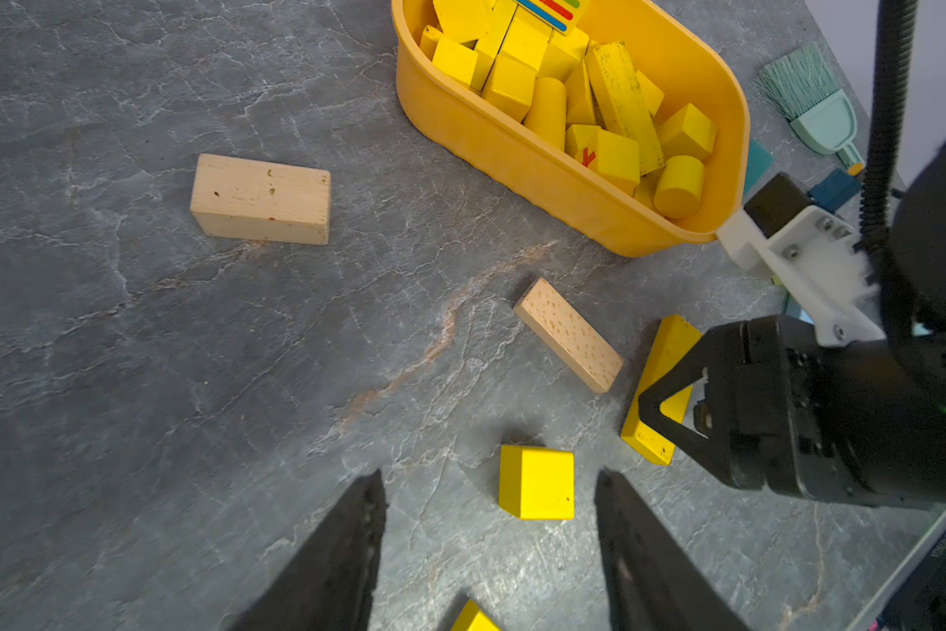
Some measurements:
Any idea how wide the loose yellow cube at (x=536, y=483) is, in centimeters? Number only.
4.0

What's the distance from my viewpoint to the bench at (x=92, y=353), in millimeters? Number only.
181

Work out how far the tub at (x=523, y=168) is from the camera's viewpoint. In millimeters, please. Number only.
243

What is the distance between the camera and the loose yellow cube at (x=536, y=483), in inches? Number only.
7.9

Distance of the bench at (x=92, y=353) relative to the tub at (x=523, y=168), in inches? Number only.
9.1

